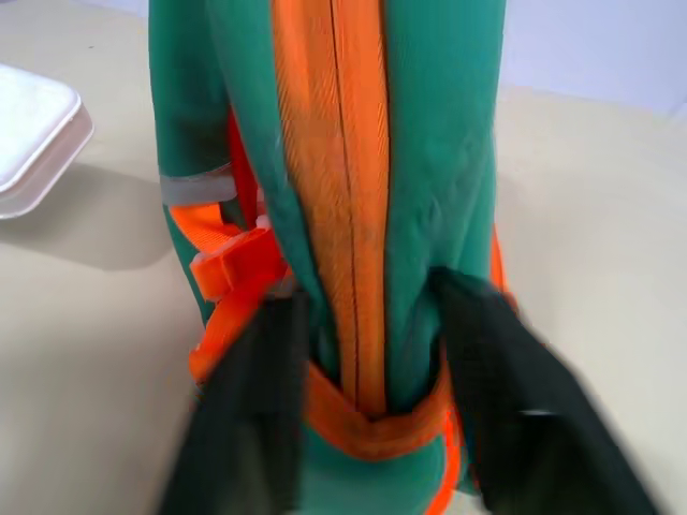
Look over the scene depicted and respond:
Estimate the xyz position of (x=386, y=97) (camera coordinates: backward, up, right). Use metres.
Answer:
(-0.077, 0.029, 0.009)

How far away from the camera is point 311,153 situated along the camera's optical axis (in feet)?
0.258

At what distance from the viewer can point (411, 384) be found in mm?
96

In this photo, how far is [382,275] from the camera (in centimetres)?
8.5

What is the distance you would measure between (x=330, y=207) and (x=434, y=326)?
0.035 meters

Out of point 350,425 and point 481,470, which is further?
point 350,425

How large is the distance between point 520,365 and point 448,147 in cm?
4.1

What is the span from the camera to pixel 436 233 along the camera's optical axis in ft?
0.281

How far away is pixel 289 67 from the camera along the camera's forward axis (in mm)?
75

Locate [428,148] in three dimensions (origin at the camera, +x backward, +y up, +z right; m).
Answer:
(-0.079, 0.020, 0.017)

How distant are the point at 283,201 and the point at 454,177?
0.110ft

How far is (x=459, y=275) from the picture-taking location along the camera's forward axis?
3.44 inches

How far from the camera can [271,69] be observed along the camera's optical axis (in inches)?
2.98

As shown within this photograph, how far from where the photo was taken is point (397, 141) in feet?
0.256

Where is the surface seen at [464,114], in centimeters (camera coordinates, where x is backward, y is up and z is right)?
(-8.0, 2.7, 2.4)

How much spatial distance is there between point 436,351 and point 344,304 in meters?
0.026

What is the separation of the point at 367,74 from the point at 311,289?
0.042 meters

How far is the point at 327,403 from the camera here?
0.094 m

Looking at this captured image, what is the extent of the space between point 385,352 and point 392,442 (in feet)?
0.072

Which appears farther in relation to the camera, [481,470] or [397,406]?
[397,406]
